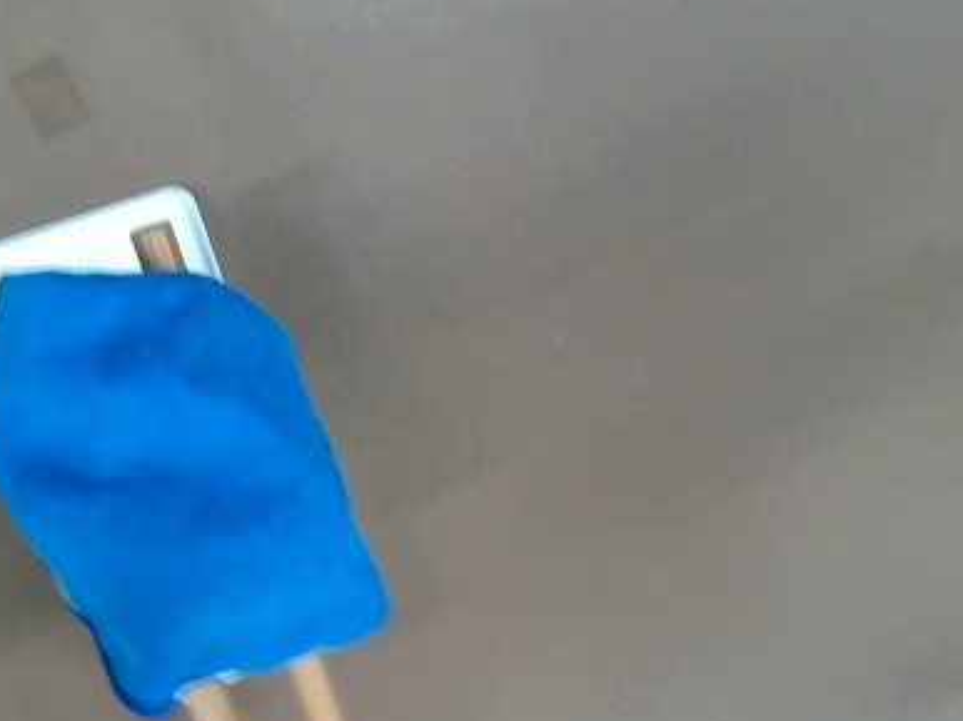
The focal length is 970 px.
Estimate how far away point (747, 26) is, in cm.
50.7
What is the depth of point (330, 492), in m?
0.336
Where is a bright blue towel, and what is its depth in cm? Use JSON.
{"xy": [155, 447], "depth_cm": 30.9}
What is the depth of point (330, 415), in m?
0.485
